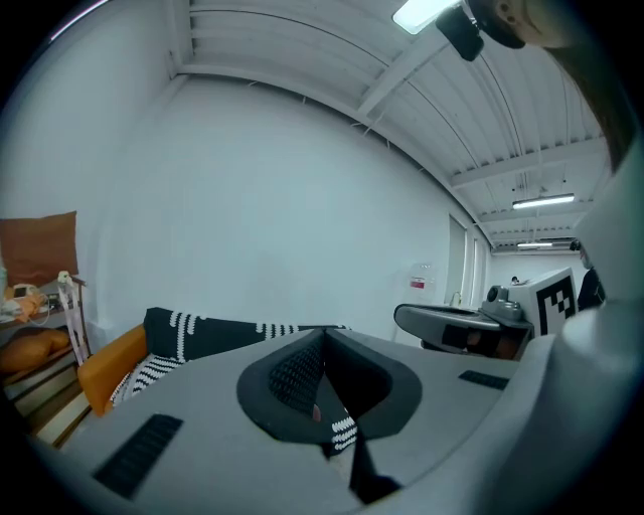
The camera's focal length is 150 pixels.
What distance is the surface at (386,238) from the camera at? about 1.65m
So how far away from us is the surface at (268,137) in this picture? about 1.09m
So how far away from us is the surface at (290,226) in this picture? about 1.17m
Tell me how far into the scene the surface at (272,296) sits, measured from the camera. about 1.08m
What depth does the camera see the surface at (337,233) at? about 1.36m
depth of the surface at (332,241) about 1.33m
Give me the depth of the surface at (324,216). about 1.31m
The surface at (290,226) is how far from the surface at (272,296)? about 0.55m
